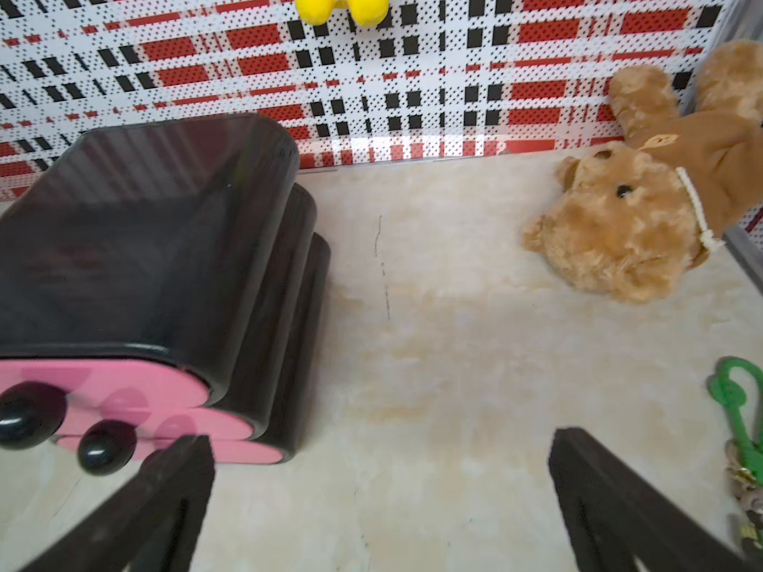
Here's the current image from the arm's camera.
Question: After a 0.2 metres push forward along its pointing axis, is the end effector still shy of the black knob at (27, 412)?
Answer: No

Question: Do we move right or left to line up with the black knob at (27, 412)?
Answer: From what I can see, left.

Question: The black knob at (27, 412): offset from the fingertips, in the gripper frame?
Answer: The gripper should go 0.172 metres left, 0.059 metres down and 0.064 metres forward.

